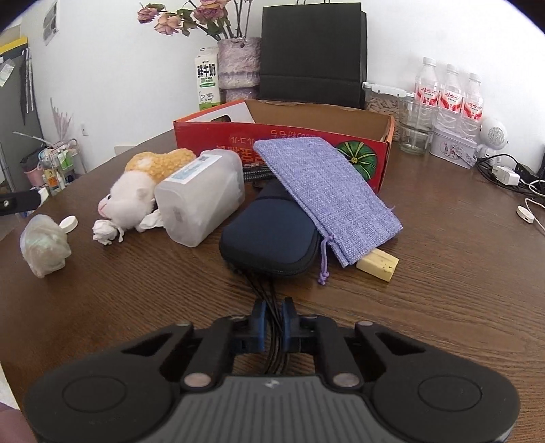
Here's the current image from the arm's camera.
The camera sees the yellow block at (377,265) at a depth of 189 mm.
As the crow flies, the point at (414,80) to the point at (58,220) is 800 mm.
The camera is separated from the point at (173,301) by 180 mm.
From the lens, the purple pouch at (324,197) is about 212 mm away.
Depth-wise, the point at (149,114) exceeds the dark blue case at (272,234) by 709 mm.
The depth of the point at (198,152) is 373 mm.
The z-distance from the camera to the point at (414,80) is 462 mm.
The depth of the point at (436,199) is 297 mm.
